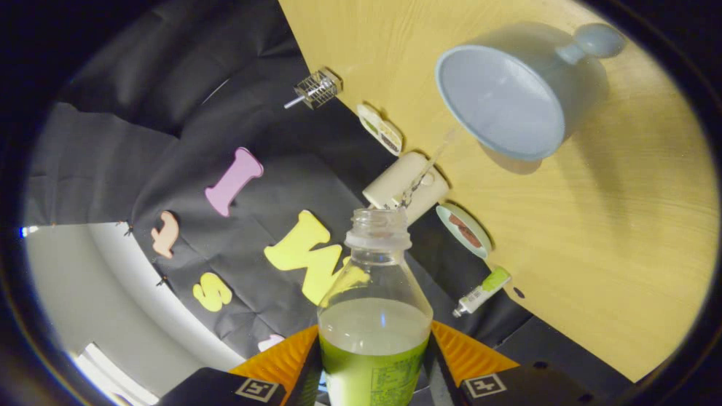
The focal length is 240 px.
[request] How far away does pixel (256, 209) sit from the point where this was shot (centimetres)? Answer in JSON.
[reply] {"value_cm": 73.0}
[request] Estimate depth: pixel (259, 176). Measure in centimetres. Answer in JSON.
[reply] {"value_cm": 73.1}
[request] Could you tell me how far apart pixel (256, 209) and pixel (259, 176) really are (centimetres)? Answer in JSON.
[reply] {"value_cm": 12.8}
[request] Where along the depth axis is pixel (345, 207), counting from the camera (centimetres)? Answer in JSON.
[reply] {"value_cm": 73.3}
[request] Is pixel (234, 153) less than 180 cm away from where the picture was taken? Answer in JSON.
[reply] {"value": true}
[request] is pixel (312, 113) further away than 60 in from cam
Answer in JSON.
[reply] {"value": false}
